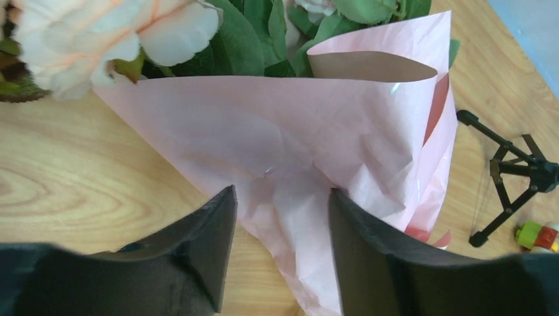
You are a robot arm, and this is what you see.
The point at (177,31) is 3.6 inches above the table.
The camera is 7.8 inches above the table.
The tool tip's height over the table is 2.8 inches.
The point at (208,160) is 2.3 inches above the table.
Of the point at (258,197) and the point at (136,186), the point at (136,186) is lower.
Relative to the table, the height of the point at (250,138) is 3.0 inches.
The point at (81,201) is 0.0 inches above the table.
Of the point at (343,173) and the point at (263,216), the point at (343,173) is higher.
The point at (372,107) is 4.5 inches above the table.
